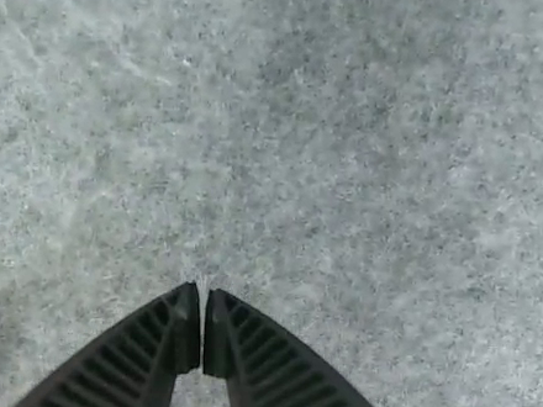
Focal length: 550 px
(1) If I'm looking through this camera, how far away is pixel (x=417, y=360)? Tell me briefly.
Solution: Around 202 millimetres.
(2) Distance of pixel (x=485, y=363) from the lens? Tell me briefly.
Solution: Roughly 204 millimetres.
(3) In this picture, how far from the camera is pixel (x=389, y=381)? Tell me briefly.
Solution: Roughly 203 millimetres from the viewpoint.
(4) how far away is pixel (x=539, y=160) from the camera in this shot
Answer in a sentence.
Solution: It's about 194 millimetres away.
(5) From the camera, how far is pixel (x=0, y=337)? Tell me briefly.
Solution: Around 193 millimetres.
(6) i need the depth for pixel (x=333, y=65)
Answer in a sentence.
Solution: It's roughly 185 millimetres from the lens.
